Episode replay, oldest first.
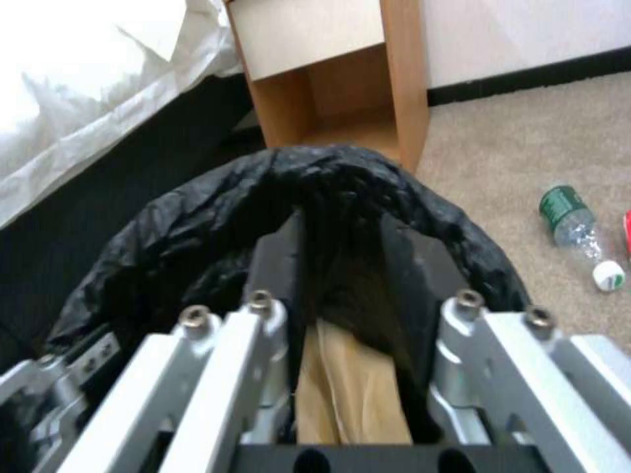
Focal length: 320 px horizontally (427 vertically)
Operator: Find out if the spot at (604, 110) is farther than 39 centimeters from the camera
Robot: Yes.
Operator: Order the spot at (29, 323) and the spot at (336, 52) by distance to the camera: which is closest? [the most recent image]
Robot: The spot at (29, 323).
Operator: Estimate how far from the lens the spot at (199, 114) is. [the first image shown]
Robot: 82.8 centimeters.
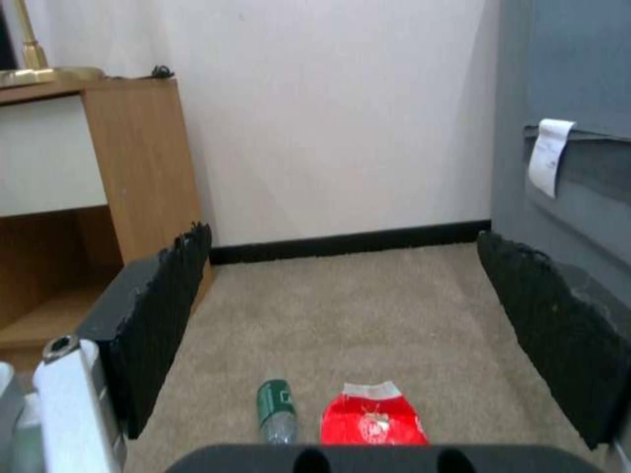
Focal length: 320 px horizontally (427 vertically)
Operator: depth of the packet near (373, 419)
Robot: 47.2 centimeters.
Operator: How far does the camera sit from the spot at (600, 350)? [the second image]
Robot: 7.4 centimeters.
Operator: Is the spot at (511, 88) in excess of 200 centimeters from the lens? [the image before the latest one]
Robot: No.
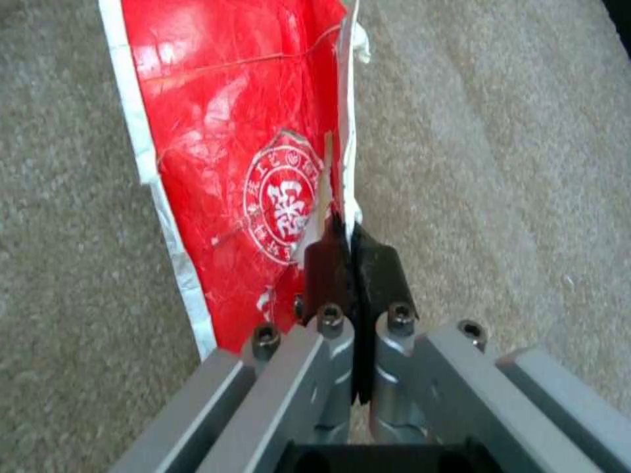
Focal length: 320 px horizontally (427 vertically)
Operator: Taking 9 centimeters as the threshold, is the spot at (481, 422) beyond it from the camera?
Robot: No.
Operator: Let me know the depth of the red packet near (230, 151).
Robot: 14.1 centimeters.
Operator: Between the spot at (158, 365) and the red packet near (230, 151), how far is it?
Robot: 7.2 centimeters.
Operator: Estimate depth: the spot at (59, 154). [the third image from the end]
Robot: 52.5 centimeters.
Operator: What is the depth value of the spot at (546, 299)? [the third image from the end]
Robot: 50.3 centimeters.
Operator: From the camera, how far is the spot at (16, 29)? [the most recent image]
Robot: 12.7 centimeters.
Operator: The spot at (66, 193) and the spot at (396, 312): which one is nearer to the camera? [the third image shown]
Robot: The spot at (396, 312).
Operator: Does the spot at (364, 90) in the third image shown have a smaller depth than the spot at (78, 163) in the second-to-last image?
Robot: Yes.
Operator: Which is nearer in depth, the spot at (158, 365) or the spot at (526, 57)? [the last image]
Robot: The spot at (158, 365).
